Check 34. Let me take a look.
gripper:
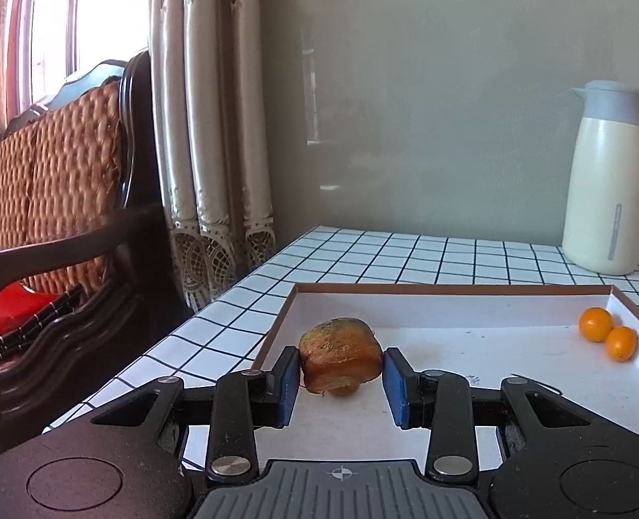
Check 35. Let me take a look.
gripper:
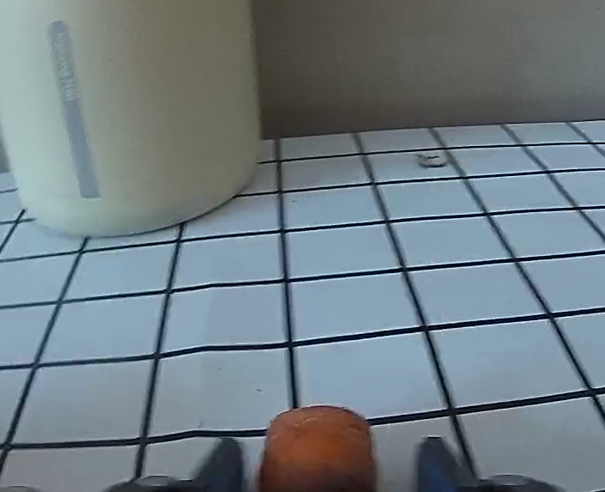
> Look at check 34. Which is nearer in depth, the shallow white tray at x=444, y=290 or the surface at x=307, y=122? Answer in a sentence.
Comparing how far the shallow white tray at x=444, y=290 and the surface at x=307, y=122 are from the camera, the nearer is the shallow white tray at x=444, y=290.
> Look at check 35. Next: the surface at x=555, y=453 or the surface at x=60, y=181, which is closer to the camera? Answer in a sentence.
Between the surface at x=555, y=453 and the surface at x=60, y=181, the one closer to the camera is the surface at x=555, y=453.
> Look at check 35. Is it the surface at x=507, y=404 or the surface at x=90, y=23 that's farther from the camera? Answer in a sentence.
Checking the surface at x=507, y=404 against the surface at x=90, y=23, the farther from the camera turns out to be the surface at x=90, y=23.
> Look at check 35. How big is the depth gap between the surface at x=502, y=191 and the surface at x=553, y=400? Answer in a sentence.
The surface at x=502, y=191 is farther from the camera than the surface at x=553, y=400 by 12.3 cm.
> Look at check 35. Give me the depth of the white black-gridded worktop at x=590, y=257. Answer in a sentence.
The depth of the white black-gridded worktop at x=590, y=257 is 25.5 cm.
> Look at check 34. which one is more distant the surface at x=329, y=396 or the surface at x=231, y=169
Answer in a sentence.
For the surface at x=329, y=396 versus the surface at x=231, y=169, the deeper object is the surface at x=231, y=169.
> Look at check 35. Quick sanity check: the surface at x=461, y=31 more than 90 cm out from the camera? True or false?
false
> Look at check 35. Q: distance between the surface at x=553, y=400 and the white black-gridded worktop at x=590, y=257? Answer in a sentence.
The straight-line distance between the surface at x=553, y=400 and the white black-gridded worktop at x=590, y=257 is 9.3 cm.
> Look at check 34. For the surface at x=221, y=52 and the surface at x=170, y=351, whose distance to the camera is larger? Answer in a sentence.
As for the surface at x=221, y=52 and the surface at x=170, y=351, the farther away is the surface at x=221, y=52.
